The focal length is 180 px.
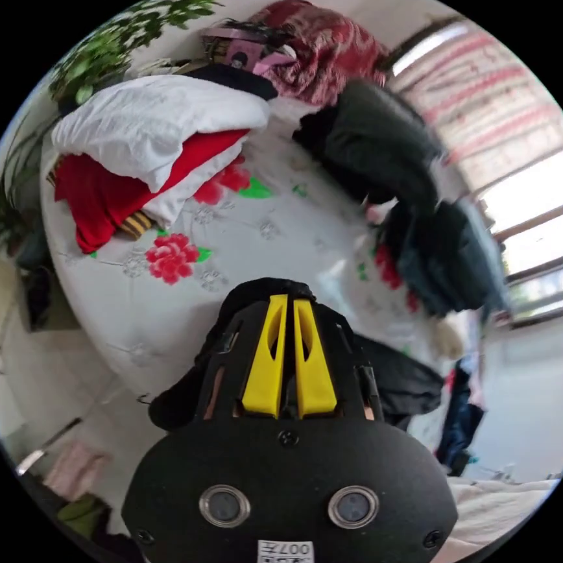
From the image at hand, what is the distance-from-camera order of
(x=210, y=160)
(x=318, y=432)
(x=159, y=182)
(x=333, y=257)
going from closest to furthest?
(x=318, y=432)
(x=159, y=182)
(x=210, y=160)
(x=333, y=257)

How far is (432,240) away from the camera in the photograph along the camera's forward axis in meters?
0.40

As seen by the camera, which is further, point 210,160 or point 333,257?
point 333,257

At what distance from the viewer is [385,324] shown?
1.392ft

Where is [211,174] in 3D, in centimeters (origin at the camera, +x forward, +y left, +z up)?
(29.2, 13.0, 19.8)

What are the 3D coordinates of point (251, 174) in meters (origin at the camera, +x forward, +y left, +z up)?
(0.363, 0.068, 0.237)

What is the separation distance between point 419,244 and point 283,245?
0.41m

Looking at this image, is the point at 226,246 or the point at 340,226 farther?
the point at 340,226

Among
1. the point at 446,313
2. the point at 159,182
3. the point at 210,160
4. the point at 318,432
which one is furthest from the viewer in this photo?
the point at 446,313

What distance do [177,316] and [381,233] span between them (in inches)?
23.30

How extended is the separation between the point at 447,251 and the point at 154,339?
26.13 inches

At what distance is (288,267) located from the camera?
0.34 metres

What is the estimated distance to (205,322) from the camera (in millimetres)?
247

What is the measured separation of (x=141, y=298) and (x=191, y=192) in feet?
0.61

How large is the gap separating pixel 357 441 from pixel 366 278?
443mm

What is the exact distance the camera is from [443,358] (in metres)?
0.57

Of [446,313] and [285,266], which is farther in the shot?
[446,313]

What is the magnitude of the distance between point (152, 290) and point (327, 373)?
257 mm

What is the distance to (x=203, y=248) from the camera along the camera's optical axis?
279 millimetres

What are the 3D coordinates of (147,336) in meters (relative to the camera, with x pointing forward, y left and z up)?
(0.202, 0.184, -0.071)

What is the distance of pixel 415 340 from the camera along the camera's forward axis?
48.0 cm

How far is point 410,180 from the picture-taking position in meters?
0.34

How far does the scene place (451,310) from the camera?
487mm
